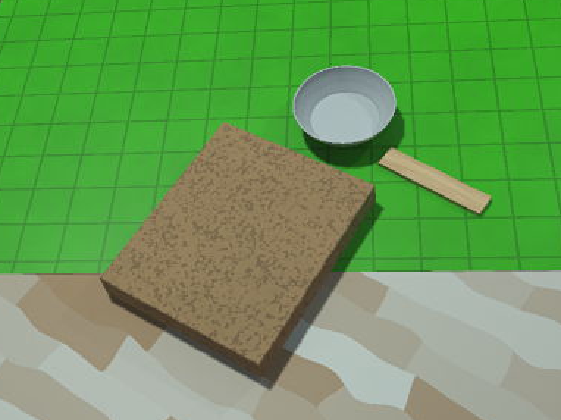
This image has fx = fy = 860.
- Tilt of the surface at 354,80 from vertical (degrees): 34
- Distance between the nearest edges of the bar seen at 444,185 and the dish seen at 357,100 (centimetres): 1.5
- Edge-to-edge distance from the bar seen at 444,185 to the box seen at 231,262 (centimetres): 3.1
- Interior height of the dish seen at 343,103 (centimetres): 1.9
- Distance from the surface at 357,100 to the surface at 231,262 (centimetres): 19.5
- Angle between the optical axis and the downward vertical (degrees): 34
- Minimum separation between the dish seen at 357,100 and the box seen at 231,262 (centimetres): 1.8
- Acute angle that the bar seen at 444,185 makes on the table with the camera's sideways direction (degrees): 37
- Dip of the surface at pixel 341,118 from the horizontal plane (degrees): 0
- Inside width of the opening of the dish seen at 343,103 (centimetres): 8.3
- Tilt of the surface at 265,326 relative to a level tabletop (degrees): 0
